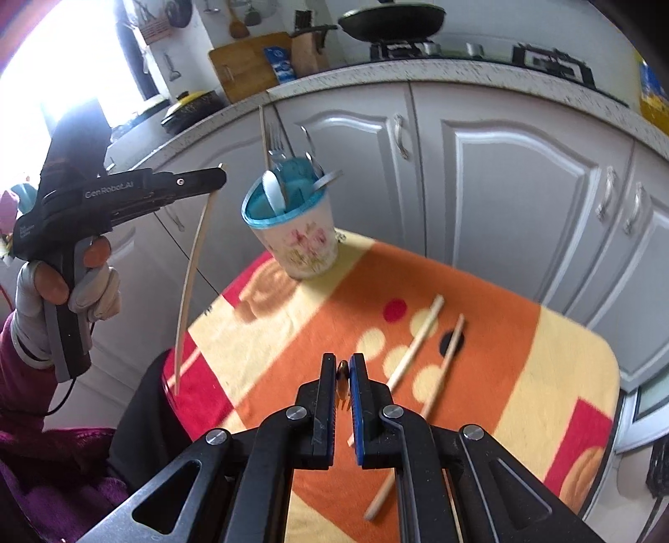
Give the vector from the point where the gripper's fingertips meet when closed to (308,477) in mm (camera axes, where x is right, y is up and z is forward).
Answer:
(-29, -143, 79)

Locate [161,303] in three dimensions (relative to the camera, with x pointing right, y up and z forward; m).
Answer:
(-0.511, -0.022, 0.627)

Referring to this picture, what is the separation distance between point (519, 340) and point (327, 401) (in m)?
0.259

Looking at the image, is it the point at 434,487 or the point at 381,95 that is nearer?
the point at 434,487

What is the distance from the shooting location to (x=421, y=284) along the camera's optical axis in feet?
1.055

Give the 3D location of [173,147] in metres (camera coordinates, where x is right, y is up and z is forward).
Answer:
(-0.397, 0.362, 0.456)

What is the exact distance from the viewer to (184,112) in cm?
63.2

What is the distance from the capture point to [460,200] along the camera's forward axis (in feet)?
1.661

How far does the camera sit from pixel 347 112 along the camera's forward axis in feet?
1.661

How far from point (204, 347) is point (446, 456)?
0.371m

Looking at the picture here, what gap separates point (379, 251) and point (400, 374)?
0.192 m

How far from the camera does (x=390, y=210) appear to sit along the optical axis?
0.686m

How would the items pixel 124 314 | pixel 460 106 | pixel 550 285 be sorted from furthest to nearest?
pixel 124 314, pixel 550 285, pixel 460 106

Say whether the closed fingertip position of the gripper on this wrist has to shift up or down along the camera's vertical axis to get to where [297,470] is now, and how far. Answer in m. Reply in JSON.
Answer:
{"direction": "down", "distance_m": 0.140}

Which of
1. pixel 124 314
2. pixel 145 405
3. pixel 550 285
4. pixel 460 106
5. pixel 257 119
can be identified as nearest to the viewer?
pixel 145 405

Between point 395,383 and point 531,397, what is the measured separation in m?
0.152

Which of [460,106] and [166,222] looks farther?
[166,222]

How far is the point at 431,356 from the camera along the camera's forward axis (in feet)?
0.849

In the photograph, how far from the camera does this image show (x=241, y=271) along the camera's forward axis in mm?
814

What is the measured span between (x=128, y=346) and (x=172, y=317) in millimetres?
178

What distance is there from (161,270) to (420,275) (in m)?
0.653

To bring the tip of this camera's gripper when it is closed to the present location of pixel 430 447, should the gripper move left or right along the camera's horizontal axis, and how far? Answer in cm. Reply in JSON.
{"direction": "right", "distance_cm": 2.5}

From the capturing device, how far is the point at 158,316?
63.1 centimetres

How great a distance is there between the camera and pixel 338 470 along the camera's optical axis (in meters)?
0.208

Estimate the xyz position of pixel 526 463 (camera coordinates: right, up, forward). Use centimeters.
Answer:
(18.1, -16.0, 15.6)

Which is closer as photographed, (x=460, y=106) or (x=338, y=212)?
(x=460, y=106)

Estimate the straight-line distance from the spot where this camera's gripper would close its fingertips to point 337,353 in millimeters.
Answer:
165
